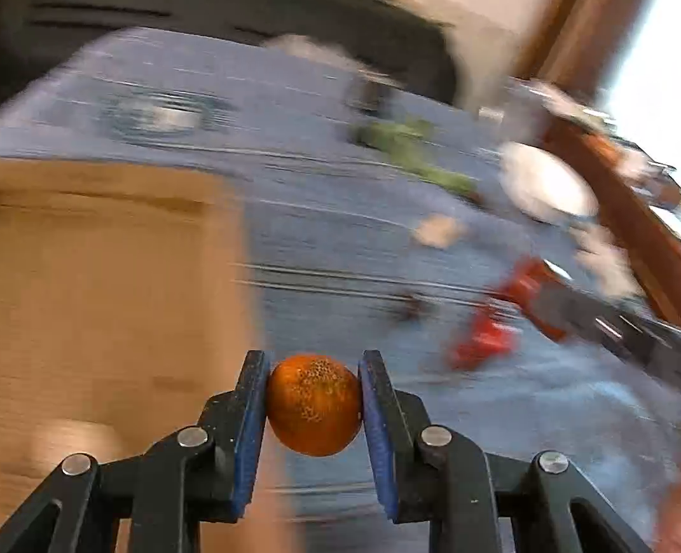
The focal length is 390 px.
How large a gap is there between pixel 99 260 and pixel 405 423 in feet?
0.69

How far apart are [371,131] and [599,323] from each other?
382mm

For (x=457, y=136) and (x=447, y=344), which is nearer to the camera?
(x=447, y=344)

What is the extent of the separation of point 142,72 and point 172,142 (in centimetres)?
18.8

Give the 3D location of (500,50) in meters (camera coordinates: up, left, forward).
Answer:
(0.990, -0.730, 1.426)

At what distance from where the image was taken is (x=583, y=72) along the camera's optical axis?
101.5cm

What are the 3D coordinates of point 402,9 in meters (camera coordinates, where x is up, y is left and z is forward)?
(1.005, -0.254, 1.218)

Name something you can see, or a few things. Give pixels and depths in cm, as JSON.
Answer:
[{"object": "cardboard box", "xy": [62, 315], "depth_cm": 17.6}, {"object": "orange", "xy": [315, 404], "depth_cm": 10.4}]

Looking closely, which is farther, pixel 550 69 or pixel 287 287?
pixel 550 69

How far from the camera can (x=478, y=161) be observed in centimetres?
57.2

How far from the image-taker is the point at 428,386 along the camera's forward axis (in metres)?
0.25

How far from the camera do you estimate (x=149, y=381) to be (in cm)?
17.7

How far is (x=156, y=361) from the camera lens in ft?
0.61

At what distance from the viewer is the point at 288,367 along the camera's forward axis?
113mm

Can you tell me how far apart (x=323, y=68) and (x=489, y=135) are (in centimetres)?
31.6

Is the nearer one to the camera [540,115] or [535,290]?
[535,290]

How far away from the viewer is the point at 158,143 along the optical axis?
1.044 ft

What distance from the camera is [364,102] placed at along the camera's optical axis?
52.5cm
